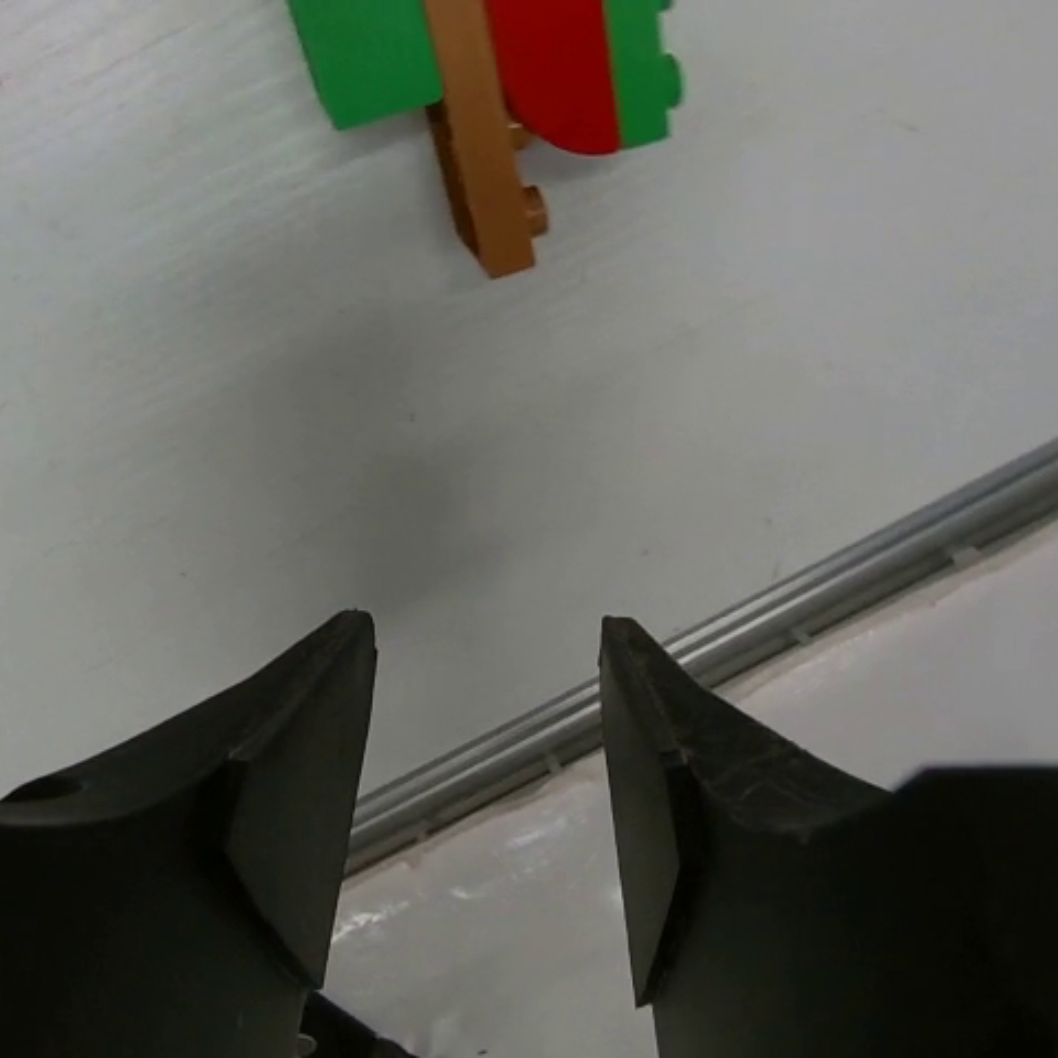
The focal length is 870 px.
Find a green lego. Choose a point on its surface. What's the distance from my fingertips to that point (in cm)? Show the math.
Where the fingertips would meet: pixel (483, 634), depth ≈ 14.9 cm
Green lego: pixel (366, 49), depth ≈ 13.6 cm
Ahead = object depth − fingertip depth = 13.6 − 14.9 = -1.3 cm
Right of the fingertips ≈ -1.8 cm
Down from the fingertips ≈ -9.4 cm
Straight-line distance = √(ahead² + right² + down²) = √((-1.3)² + (-1.8)² + (-9.4)²) = 9.7 cm
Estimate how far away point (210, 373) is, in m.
0.19
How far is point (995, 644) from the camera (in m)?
0.31
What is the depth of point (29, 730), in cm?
22.7
